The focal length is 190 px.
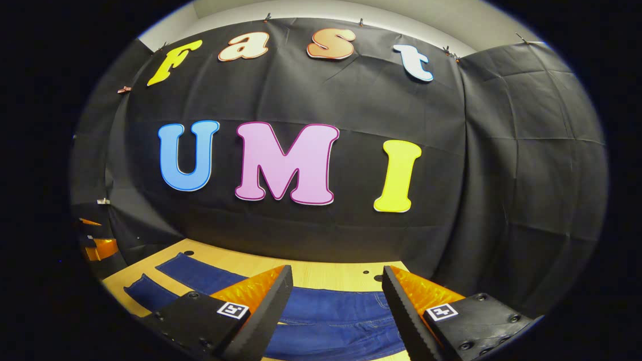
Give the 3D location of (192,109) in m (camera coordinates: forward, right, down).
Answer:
(0.619, -0.587, -0.366)

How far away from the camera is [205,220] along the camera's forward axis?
73.8 centimetres

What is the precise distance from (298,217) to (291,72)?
679 mm

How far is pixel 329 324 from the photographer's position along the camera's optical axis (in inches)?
13.92

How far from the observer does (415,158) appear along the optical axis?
68.0cm

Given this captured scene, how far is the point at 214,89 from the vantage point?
24.36 inches

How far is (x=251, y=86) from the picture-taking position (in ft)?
2.067

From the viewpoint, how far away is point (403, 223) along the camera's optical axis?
72.5 centimetres

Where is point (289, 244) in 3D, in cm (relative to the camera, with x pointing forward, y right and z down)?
(74.3, -14.2, 31.5)

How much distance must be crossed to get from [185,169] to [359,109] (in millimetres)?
803

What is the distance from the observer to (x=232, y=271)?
62.3cm

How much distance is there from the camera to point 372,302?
0.453 m

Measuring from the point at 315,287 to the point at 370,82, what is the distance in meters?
0.937

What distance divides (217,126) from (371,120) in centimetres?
62.8

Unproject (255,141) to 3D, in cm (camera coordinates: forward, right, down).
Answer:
(65.4, -25.2, -16.7)

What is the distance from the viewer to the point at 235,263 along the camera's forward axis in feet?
2.253

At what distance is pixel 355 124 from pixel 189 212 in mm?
898

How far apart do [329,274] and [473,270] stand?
73.5 cm
